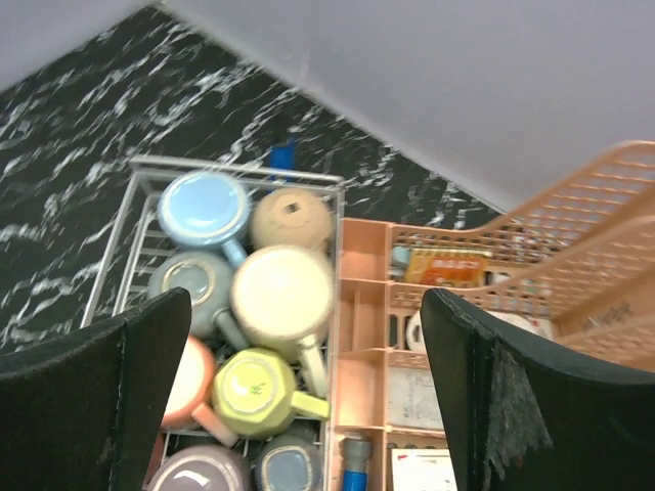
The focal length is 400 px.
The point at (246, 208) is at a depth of 18.3 in.
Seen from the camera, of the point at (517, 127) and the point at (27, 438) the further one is the point at (517, 127).
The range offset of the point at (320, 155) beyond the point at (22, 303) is 5.8 in.
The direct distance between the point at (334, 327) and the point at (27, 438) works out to 15.3 in.
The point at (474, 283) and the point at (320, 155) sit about 12.5 in from each other.
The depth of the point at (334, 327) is 17.6 in.
